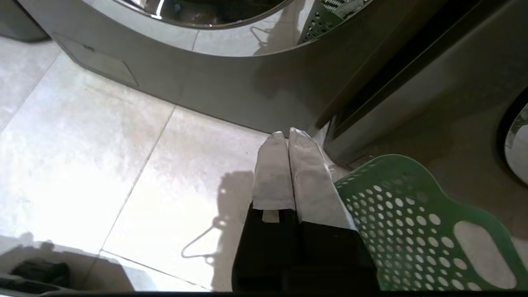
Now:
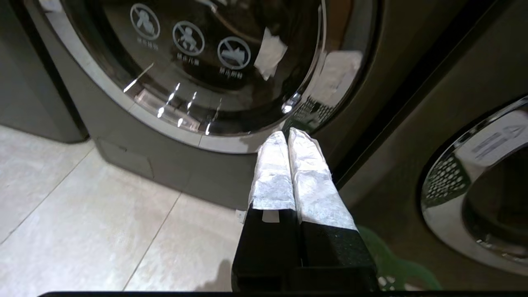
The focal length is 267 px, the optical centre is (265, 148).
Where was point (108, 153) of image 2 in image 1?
[76, 54]
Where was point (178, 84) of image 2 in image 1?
out of view
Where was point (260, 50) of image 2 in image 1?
out of view
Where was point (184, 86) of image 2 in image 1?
out of view
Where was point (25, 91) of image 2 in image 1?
out of view
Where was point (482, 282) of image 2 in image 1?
out of view
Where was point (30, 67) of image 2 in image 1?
out of view
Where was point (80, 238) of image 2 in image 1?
[63, 158]
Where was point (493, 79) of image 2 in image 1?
out of view
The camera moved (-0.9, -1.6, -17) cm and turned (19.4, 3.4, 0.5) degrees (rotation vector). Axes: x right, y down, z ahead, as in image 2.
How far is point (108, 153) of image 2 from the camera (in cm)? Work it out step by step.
Match in image 1: (76, 54)
Lens distortion: small
Corrected for the turn = (76, 54) rotated by (-19.4, -3.4, -0.5) degrees = (63, 148)
Parallax in x = 63 - 108 = -45 px
Pixels from centre = 63 - 265 = -202 px
Depth = (focal length * move right - pixels from centre * move ahead) / parallax = (267 * (-0.9) - (-202) * (-17)) / (-45) = (-240.3 - 3434) / (-45) = -3674.3 / (-45) = 81.7 cm
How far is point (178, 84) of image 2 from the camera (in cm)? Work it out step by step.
Match in image 1: out of view, so can't triangulate
Depth by eye ~ 52.5 cm
